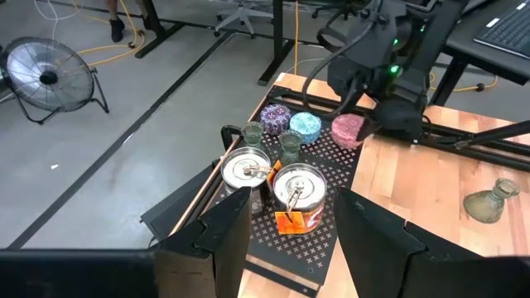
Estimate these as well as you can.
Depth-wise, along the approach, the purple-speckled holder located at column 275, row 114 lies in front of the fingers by 44 centimeters.
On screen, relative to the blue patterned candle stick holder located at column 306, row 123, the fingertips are lower.
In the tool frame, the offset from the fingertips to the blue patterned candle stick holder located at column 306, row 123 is 7 centimeters to the right, 7 centimeters down and 42 centimeters forward.
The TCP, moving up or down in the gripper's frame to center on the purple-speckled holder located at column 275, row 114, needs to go 6 centimeters down.
